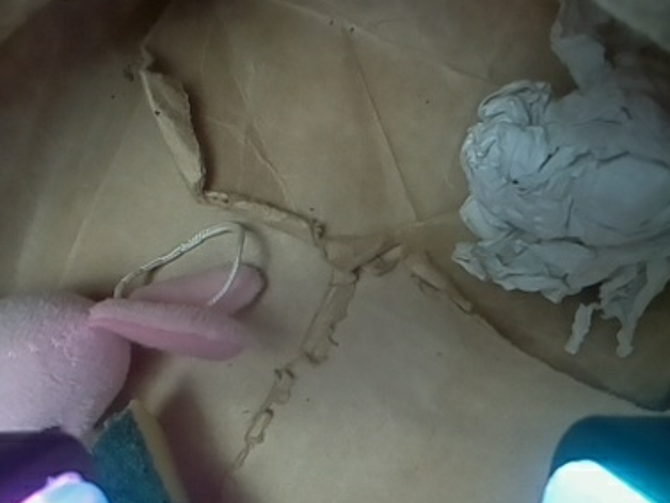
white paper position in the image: 603,183
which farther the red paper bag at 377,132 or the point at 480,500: not in the image
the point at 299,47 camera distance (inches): 5.5
